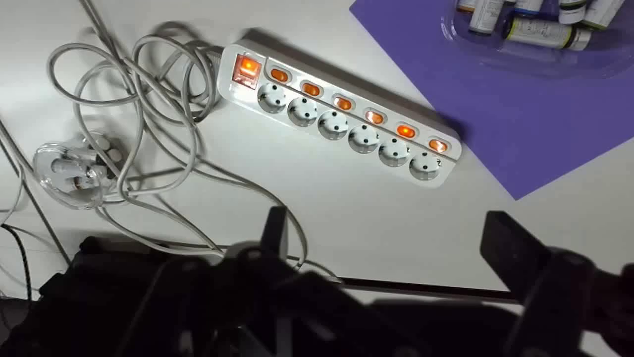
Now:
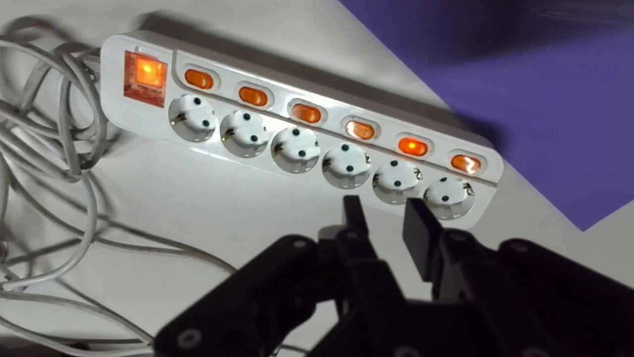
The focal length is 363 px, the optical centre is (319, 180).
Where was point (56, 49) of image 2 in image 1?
[188, 44]
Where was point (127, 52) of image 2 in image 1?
[238, 55]
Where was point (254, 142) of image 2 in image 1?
[307, 117]
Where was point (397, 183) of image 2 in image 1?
[395, 154]
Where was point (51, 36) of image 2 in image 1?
[185, 35]
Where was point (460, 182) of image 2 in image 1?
[435, 157]
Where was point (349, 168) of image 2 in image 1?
[365, 140]
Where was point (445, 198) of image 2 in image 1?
[424, 167]
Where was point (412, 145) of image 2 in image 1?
[405, 130]
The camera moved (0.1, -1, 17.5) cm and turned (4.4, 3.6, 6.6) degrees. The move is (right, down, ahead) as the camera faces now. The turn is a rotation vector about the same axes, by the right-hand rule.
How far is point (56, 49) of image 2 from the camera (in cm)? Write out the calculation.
In image 1: (188, 44)
Lens distortion: small
With the camera's turn undone = (188, 44) rotated by (-4.4, -3.6, -6.6) degrees = (152, 89)
Disparity in x = 152 − 56 = 96 px
Pixels from centre = 152 − 319 = -167 px
Depth = (focal length × move right − pixels from centre × move ahead) / disparity = (363 × 0.1 − (-167) × 17.5) / 96 = (36.3 − (-2922.5)) / 96 = 2958.8 / 96 = 30.8 cm
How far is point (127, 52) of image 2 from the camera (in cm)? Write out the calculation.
In image 1: (238, 55)
Lens distortion: small
With the camera's turn undone = (238, 55) rotated by (-4.4, -3.6, -6.6) degrees = (204, 95)
Disparity in x = 204 − 127 = 77 px
Pixels from centre = 204 − 319 = -115 px
Depth = (focal length × move right − pixels from centre × move ahead) / disparity = (363 × 0.1 − (-115) × 17.5) / 77 = (36.3 − (-2012.5)) / 77 = 2048.8 / 77 = 26.6 cm
